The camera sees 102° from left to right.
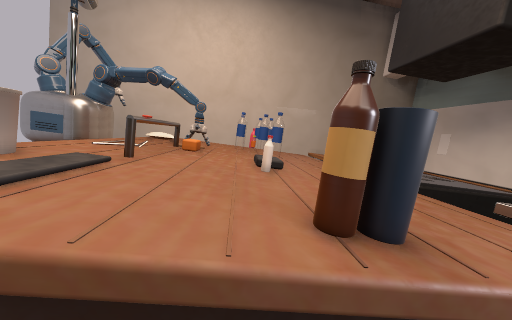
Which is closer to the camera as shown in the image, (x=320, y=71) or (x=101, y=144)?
(x=101, y=144)

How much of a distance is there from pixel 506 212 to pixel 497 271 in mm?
589

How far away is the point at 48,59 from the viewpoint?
1.242 meters

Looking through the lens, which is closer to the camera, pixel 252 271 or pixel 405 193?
pixel 252 271

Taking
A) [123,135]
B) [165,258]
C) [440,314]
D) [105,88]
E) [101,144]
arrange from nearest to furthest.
1. [165,258]
2. [440,314]
3. [101,144]
4. [105,88]
5. [123,135]

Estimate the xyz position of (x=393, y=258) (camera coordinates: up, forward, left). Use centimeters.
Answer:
(-12.8, 27.3, -17.9)

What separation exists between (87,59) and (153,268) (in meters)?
2.825

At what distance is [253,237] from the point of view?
27.5 centimetres

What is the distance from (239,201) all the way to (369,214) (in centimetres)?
22.6

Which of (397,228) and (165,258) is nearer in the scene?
(165,258)

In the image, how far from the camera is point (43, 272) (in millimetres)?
191

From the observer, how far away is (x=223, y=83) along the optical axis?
2.321m

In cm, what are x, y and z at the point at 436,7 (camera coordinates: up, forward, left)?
(98.0, 134.6, -116.0)

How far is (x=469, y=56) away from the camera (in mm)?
1300

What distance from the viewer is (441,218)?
49.8cm

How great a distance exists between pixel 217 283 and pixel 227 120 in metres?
2.261

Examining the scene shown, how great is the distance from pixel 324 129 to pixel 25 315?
2.531m

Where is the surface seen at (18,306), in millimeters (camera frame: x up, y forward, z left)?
(-206, 294, 334)

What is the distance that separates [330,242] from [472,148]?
2274 mm

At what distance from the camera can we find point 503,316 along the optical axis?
0.790 ft

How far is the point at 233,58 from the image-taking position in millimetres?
2296

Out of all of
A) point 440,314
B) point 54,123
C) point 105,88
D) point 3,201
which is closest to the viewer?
point 440,314

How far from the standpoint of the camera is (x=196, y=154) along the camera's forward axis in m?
1.024
